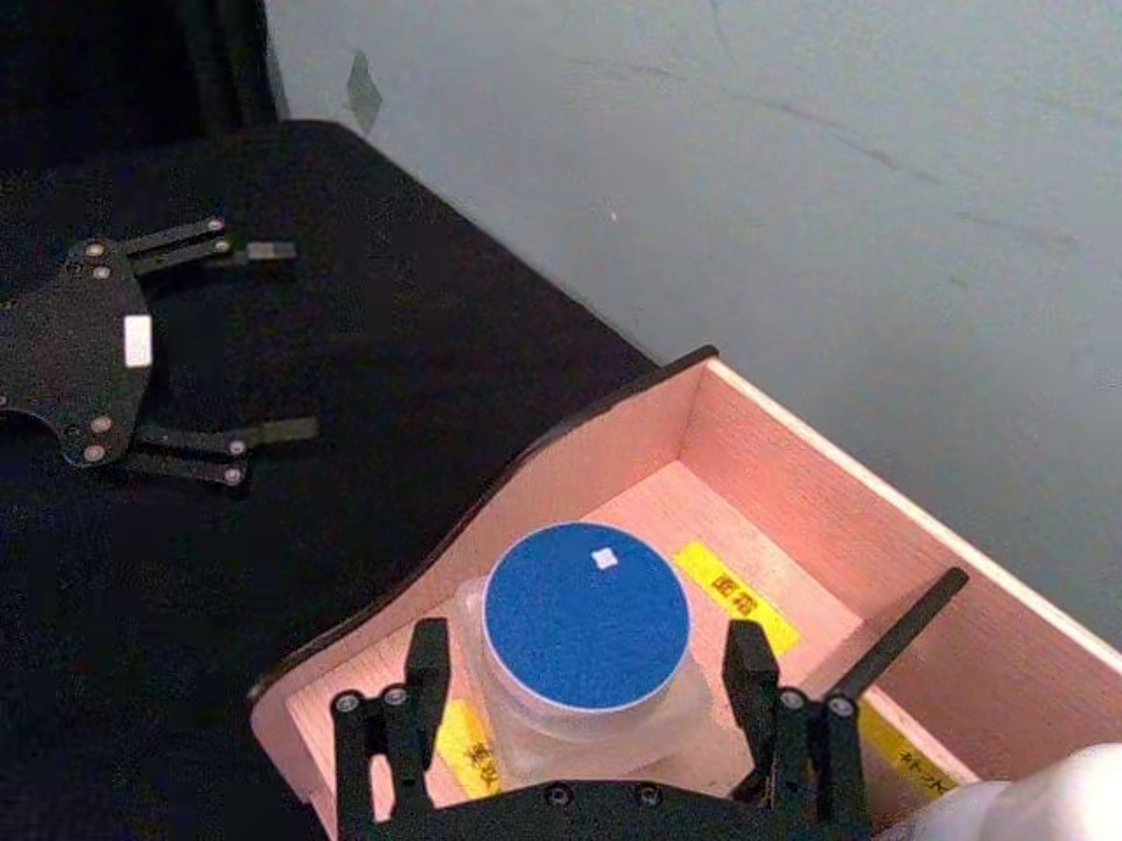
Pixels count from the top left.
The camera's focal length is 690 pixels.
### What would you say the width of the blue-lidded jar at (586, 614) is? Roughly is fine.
About 49 mm

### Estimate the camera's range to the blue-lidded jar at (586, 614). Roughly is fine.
About 165 mm

